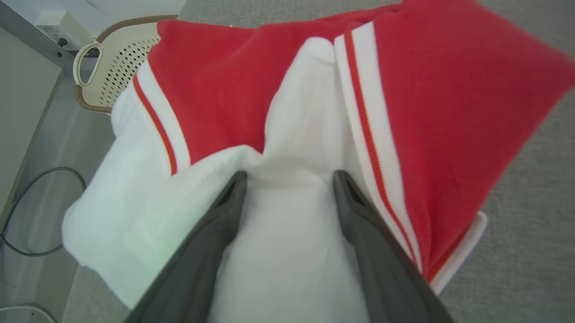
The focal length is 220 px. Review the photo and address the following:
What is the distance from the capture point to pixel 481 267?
2.94 inches

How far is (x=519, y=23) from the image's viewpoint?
98 millimetres

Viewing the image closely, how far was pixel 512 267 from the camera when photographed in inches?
2.88

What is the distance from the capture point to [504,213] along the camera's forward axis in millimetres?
77

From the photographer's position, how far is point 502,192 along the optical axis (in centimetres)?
7.9

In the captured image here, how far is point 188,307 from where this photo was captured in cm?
5.6

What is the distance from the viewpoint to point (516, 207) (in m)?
0.077

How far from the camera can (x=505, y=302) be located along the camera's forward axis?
0.234 ft

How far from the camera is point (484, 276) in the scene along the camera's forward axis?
0.074 meters
